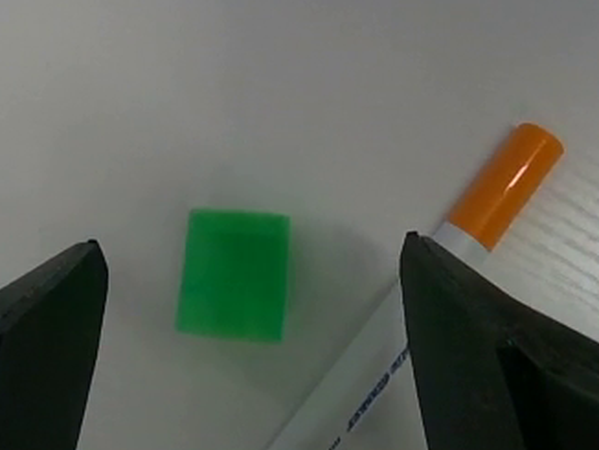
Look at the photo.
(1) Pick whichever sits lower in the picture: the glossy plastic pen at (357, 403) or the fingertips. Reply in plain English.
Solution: The glossy plastic pen at (357, 403) is lower in the picture.
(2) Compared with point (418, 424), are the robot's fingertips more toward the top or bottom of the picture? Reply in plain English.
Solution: The robot's fingertips are nearer the top of the picture than point (418, 424).
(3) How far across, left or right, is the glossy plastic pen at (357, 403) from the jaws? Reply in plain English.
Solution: For the glossy plastic pen at (357, 403): 24 millimetres right.
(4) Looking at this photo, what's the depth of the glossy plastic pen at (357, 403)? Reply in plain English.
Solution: That's 174 millimetres.
